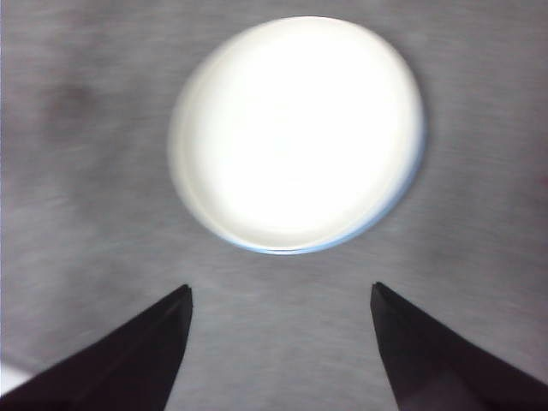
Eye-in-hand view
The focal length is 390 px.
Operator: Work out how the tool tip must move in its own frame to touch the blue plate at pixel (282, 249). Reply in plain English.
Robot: Move 0.1 centimetres right, 7.3 centimetres down and 17.0 centimetres forward.
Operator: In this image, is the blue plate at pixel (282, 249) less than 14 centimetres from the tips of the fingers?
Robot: no
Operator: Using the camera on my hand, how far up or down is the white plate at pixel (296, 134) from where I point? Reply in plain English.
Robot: Roughly 0.6 centimetres up.
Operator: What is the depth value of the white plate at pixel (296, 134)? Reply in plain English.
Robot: Maybe 34.7 centimetres.
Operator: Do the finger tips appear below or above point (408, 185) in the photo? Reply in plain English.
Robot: The finger tips appear below point (408, 185) in the photo.
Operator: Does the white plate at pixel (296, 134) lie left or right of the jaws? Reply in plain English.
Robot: Right, as far as I can tell.
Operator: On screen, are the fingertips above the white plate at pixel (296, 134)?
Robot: No.
